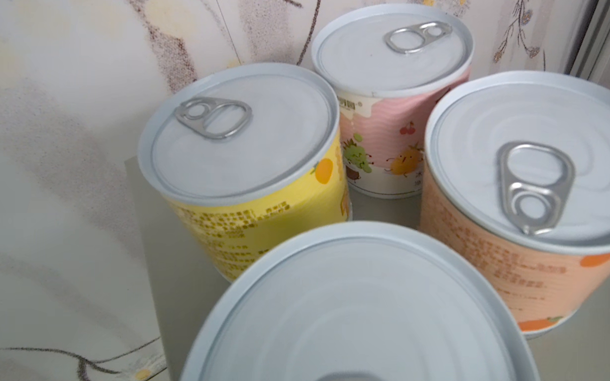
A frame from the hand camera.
**Judge whether the point at x=6, y=30 lies more than 10cm away from the camera.
1) Yes
2) No**
1) Yes

**Judge whether the point at x=129, y=52 lies more than 70cm away from the camera.
1) Yes
2) No**
2) No

**Judge whether the point at x=464, y=98 lies more than 30cm away from the camera.
1) Yes
2) No**
2) No

**Judge whether the point at x=398, y=162 lies more than 6.3cm away from the camera.
1) No
2) Yes**
2) Yes

**Judge whether the point at x=196, y=300 lies more than 30cm away from the camera.
1) Yes
2) No**
2) No

**Judge whether the point at x=470, y=230 lies more than 20cm away from the camera.
1) Yes
2) No**
2) No

